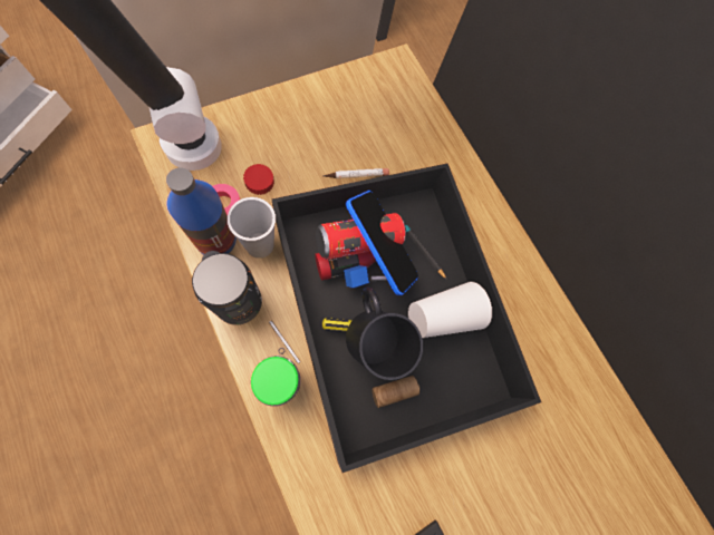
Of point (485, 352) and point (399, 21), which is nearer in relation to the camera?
point (485, 352)

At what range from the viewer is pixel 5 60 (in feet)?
3.699

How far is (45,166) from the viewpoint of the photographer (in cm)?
130.0

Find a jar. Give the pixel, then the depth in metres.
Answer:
(227, 289), 0.490 metres

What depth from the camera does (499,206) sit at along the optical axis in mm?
741

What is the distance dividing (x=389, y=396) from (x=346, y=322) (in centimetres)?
12.6

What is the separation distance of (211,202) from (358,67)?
46.6cm

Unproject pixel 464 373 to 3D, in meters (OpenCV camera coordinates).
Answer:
(0.174, 0.172, 0.639)

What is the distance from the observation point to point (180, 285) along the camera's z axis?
4.082 ft

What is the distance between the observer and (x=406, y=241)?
2.276 ft

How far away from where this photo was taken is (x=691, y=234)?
604 mm

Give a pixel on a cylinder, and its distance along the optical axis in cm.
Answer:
[395,391], 58.8 cm

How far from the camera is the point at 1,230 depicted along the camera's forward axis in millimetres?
1224

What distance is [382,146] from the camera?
747 millimetres

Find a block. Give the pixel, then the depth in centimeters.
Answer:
(356,276), 60.9 centimeters

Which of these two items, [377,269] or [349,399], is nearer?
[349,399]

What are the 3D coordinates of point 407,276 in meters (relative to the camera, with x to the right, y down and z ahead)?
(0.078, 0.014, 0.603)

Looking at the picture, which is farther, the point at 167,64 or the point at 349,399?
the point at 167,64

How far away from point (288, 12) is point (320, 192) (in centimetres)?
42.1

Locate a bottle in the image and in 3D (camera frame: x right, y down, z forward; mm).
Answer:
(199, 212), at (-201, -70, 502)

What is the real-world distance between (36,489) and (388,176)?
123.1 cm
